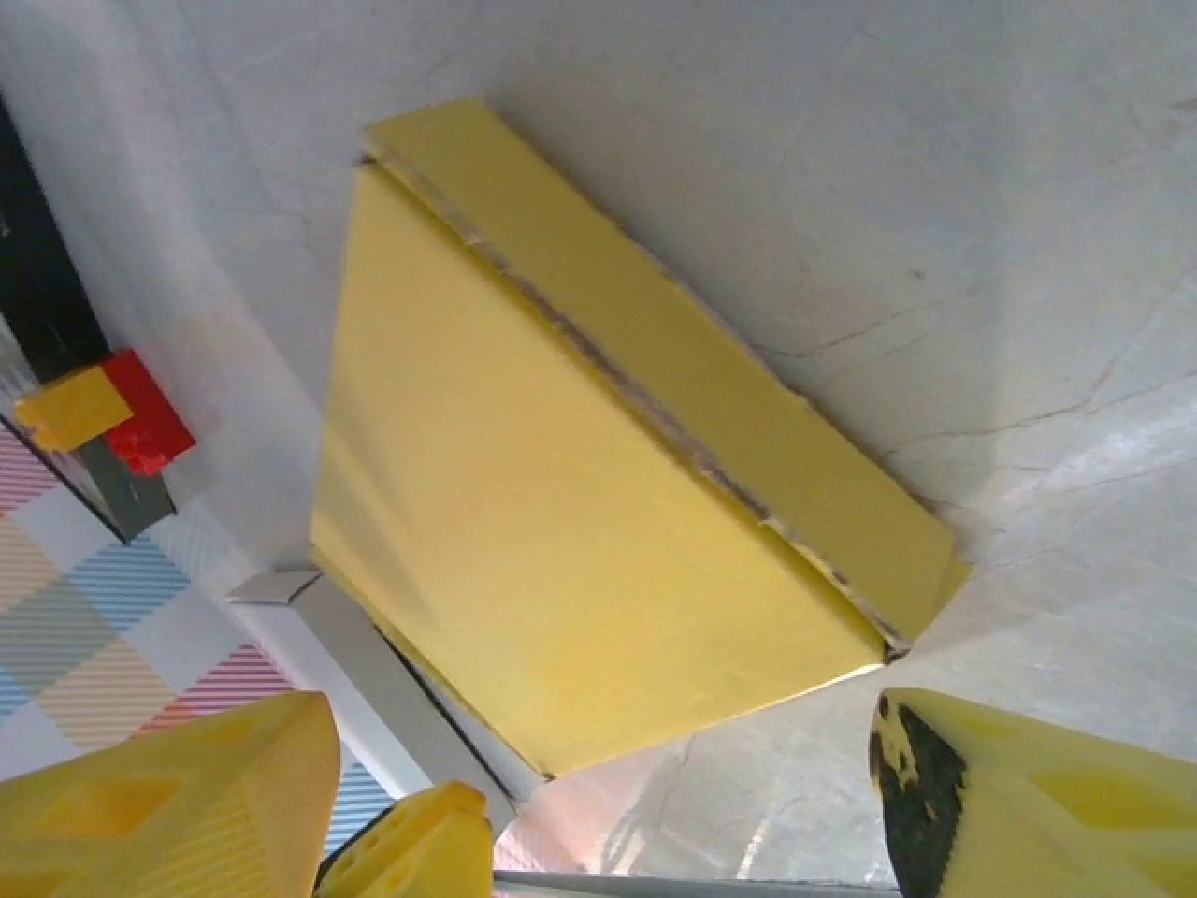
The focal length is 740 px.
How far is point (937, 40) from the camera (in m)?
0.099
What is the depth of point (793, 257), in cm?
13.1
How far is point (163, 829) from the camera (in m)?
0.062
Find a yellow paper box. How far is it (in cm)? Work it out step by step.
Position in the image: (621, 537)
Opposite edges: (344, 283), (790, 696)
Size in the image = sqrt((790 - 344)^2 + (696 - 283)^2) = 608 px
True size: about 12.8 cm
Distance from the camera = focal length * true size / size in the image = 740 * 12.8 / 608 = 15.6 cm
